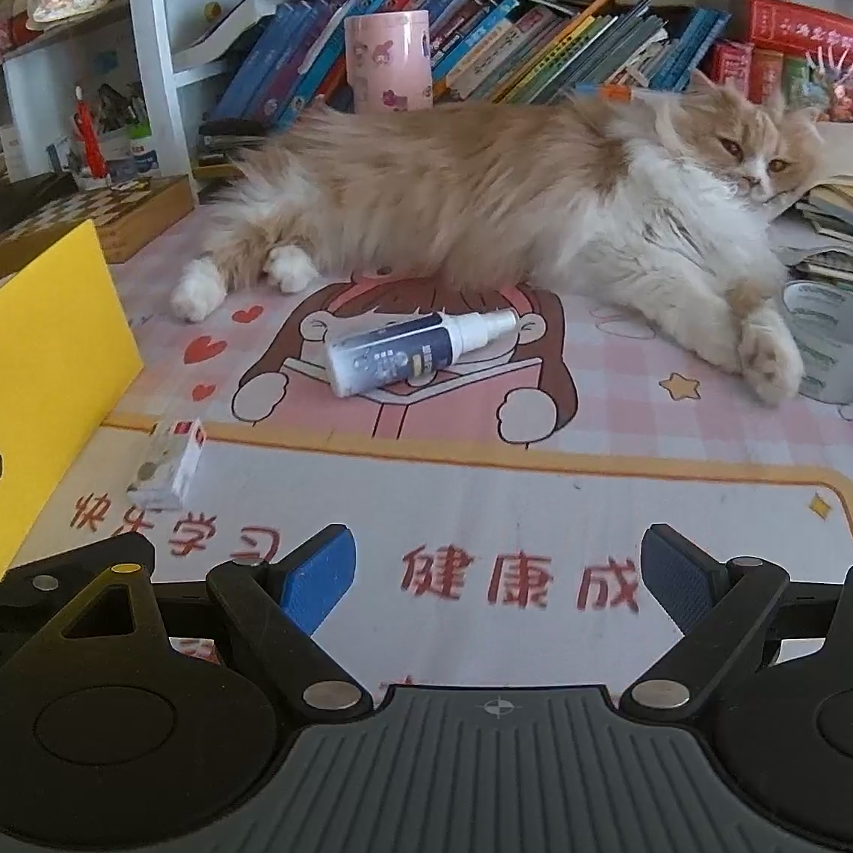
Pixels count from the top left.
**Question:** A horizontal line sweeps down the photo from the top edge. Which of the cat or the spray bottle at pixel (x=416, y=352) does it touch first?
**Answer:** the cat

**Question:** Which direction, right or left as seen by the camera, moves the tape roll horizontally farther from the spray bottle at pixel (x=416, y=352)?
**Answer:** right

**Question:** If a wiper moved leftward across the whole photo, which would it pass later, the cat or the tape roll?
**Answer:** the cat

